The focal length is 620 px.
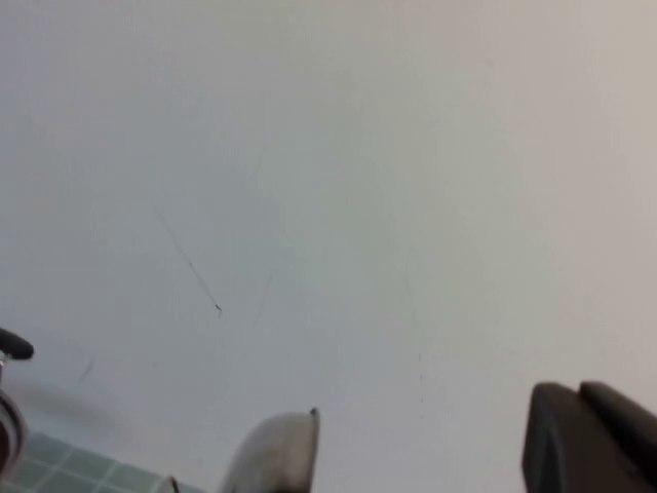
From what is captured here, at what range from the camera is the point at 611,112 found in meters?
0.530

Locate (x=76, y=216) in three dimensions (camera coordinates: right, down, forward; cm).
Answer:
(-23.8, -4.2, 59.7)

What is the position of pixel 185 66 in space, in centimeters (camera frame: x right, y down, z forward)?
(-12.4, -17.1, 55.2)

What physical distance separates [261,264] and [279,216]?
51mm

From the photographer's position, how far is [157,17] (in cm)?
54.3

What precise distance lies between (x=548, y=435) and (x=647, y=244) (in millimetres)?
521

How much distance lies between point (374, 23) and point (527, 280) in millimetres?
268

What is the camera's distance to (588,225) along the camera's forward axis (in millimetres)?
560

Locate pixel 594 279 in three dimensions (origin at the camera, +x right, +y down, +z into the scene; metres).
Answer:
(0.245, 0.018, 0.573)

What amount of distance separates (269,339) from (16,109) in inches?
12.43

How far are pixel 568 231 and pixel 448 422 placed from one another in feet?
0.722

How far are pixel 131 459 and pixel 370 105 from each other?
0.436 metres

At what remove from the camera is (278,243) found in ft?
1.934

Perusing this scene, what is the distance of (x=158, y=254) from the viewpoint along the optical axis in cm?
60.1

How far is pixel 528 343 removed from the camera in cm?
59.5

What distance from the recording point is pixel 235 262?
598 mm

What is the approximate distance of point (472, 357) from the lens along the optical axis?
1.982ft

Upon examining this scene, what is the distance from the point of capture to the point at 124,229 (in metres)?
0.597
